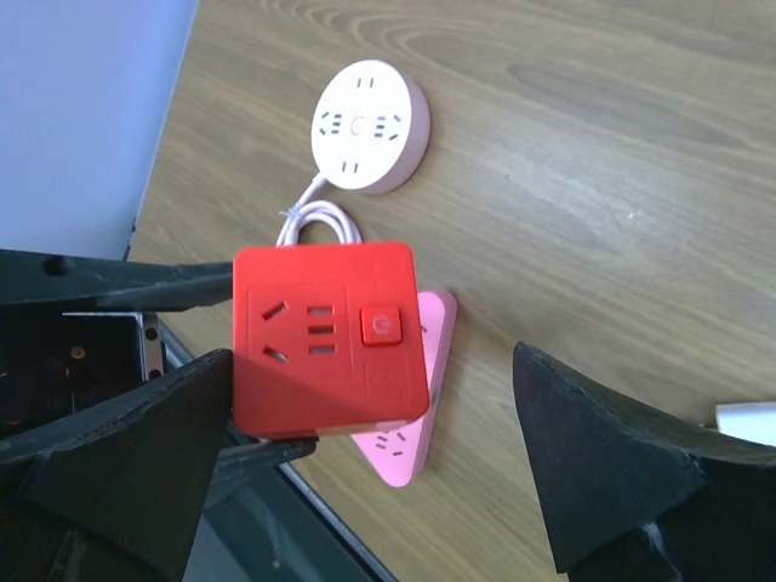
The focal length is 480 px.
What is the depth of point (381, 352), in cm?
15.1
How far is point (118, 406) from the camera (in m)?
0.10
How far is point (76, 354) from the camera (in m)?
0.20
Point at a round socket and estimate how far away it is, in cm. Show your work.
Location: (370, 125)
Edge pixels: (344, 188), (396, 70)
Size in pixels = sqrt((396 - 344)**2 + (188 - 70)**2) = 129 px
Actual size ~ 9.6 cm
Distance = focal length * actual size / size in pixels = 480 * 9.6 / 129 = 35.7 cm
